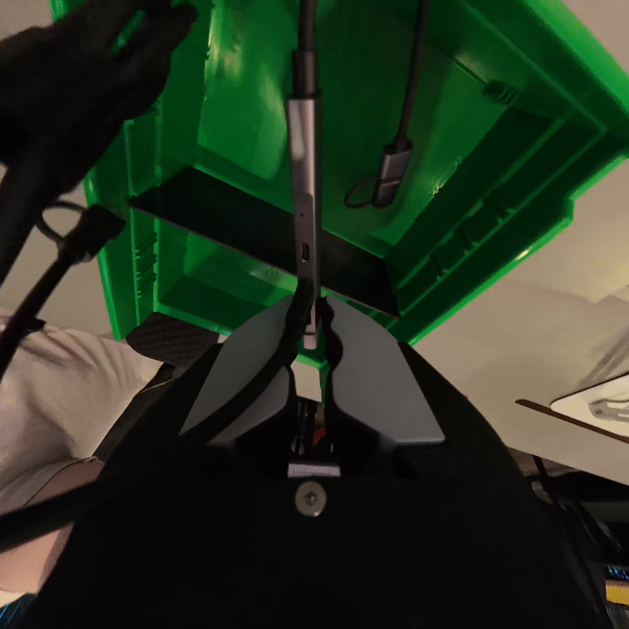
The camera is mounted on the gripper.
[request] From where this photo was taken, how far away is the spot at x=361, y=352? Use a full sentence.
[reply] Seen from the camera, the spot at x=361, y=352 lies at a depth of 92mm.
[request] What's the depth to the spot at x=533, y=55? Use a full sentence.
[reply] The estimated depth of the spot at x=533, y=55 from the camera is 97mm.
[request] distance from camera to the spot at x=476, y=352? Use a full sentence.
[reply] Seen from the camera, the spot at x=476, y=352 lies at a depth of 350mm.
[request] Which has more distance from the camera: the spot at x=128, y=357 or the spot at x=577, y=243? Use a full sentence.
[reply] Of the spot at x=577, y=243 and the spot at x=128, y=357, the one with the larger depth is the spot at x=128, y=357.
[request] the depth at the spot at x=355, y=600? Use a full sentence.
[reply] The camera depth at the spot at x=355, y=600 is 39mm.
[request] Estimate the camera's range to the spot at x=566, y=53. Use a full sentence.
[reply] In this image, the depth of the spot at x=566, y=53 is roughly 85mm.
